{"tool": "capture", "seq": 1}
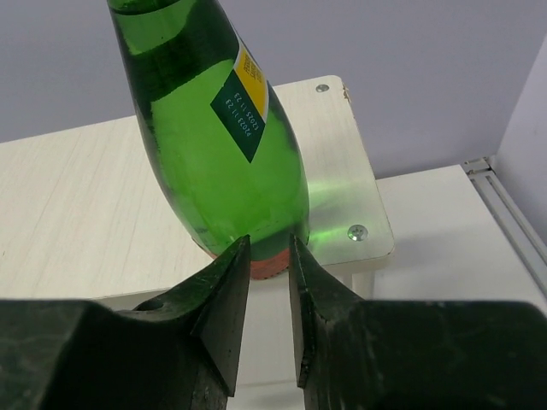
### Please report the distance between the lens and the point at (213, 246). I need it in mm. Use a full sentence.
The camera sees the point at (213, 246) at a depth of 155mm.

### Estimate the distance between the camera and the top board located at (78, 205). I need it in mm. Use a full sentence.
The estimated depth of the top board located at (78, 205) from the camera is 270mm.

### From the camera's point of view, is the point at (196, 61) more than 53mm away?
Yes

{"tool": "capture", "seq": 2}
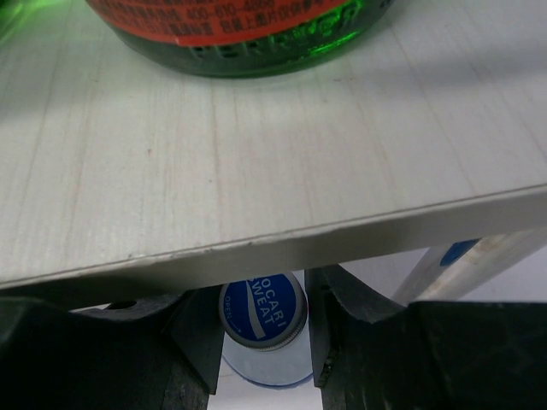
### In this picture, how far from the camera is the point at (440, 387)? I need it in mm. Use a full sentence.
The point at (440, 387) has a depth from the camera of 29mm.

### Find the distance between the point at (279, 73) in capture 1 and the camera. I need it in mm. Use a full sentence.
The camera sees the point at (279, 73) in capture 1 at a depth of 489mm.

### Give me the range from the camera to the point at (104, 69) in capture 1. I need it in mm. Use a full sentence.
The range from the camera to the point at (104, 69) in capture 1 is 462mm.

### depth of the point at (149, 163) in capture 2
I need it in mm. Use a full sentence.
In camera coordinates, the point at (149, 163) in capture 2 has a depth of 71mm.

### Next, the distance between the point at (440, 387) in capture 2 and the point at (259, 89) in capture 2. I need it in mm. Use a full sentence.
The 3D distance between the point at (440, 387) in capture 2 and the point at (259, 89) in capture 2 comes to 68mm.

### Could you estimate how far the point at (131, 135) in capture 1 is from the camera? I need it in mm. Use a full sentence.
The point at (131, 135) in capture 1 sits 318mm from the camera.

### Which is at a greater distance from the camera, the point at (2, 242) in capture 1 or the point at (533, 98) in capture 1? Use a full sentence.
Seen from the camera, of the point at (2, 242) in capture 1 and the point at (533, 98) in capture 1 the further one is the point at (533, 98) in capture 1.

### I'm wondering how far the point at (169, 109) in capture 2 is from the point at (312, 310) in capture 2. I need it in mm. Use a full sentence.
The actual distance between the point at (312, 310) in capture 2 and the point at (169, 109) in capture 2 is close to 70mm.

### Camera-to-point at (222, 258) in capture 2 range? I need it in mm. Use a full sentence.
Measured from the camera, the point at (222, 258) in capture 2 is 68mm away.

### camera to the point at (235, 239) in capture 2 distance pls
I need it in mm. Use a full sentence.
From where the picture was taken, the point at (235, 239) in capture 2 is about 65mm away.

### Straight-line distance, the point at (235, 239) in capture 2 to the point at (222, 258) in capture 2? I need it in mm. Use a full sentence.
The distance of the point at (235, 239) in capture 2 from the point at (222, 258) in capture 2 is about 6mm.

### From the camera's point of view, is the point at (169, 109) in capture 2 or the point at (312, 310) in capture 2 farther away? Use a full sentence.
Between the point at (312, 310) in capture 2 and the point at (169, 109) in capture 2, the more distant from the lens is the point at (312, 310) in capture 2.

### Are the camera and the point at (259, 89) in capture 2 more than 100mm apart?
No

